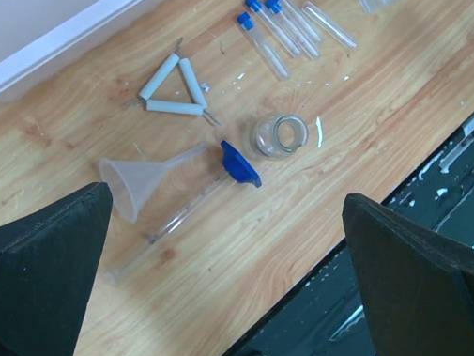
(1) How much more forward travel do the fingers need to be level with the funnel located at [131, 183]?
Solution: 13.0 cm
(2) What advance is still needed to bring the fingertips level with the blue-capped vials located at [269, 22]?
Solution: 30.4 cm
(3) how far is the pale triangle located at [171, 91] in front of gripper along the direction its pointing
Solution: 22.2 cm
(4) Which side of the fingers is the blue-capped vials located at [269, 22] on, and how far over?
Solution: right 4.2 cm
